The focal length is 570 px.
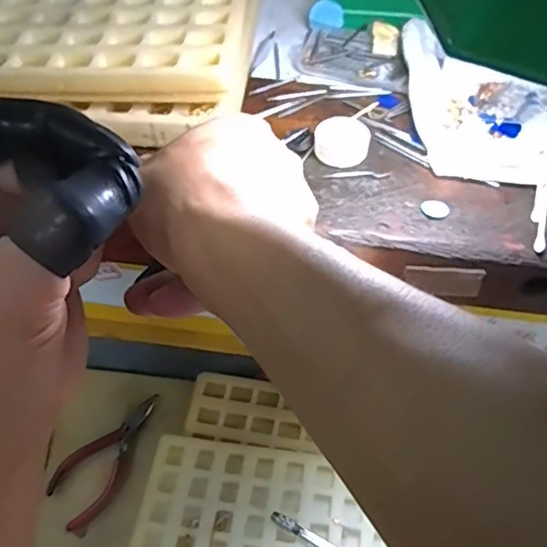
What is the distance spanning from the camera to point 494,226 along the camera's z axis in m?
0.33

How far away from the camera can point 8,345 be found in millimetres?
192

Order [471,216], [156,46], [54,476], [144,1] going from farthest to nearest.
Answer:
[54,476]
[144,1]
[156,46]
[471,216]

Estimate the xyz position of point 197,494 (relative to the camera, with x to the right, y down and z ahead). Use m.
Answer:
(-0.061, 0.179, 0.436)

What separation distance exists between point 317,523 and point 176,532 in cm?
11.0

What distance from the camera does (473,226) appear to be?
13.15 inches

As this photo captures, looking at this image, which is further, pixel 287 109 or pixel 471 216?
pixel 287 109

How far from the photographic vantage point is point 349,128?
376 millimetres

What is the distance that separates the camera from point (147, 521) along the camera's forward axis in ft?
1.38

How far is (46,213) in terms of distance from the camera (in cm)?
18.7

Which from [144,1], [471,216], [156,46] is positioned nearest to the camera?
[471,216]

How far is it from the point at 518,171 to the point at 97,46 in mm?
262

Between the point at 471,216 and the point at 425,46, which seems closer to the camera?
the point at 471,216

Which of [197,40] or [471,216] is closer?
[471,216]

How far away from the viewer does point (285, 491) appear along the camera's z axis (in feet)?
1.44

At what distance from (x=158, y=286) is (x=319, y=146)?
0.482ft

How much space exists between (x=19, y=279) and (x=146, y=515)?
0.30 m

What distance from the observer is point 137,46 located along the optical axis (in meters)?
0.38

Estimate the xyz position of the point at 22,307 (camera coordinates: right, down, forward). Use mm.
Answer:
(-80, 13, 188)

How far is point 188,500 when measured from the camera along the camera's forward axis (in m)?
0.43

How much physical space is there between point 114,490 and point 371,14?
0.43 metres

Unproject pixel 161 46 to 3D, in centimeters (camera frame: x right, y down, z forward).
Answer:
(-6.6, -12.8, 38.3)

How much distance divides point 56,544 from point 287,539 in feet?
0.67
